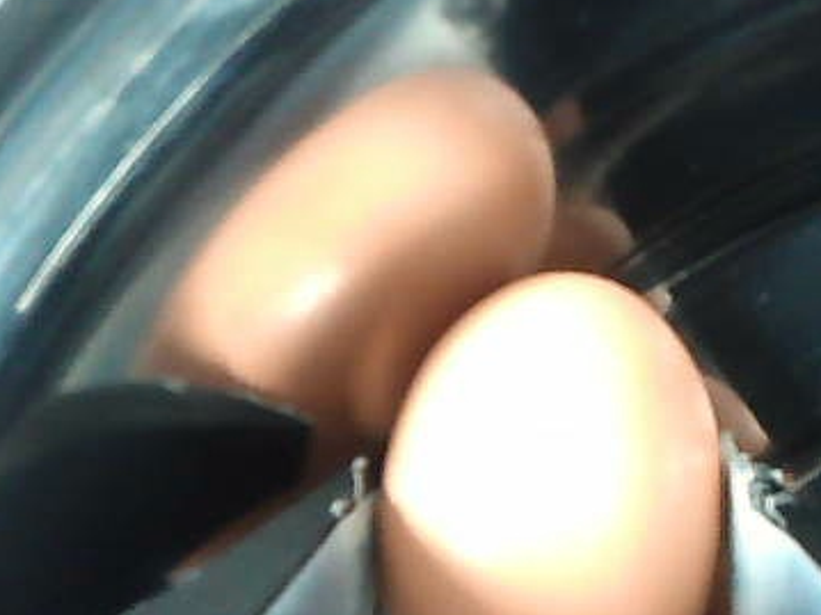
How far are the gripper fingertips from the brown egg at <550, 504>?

around 0.020 meters

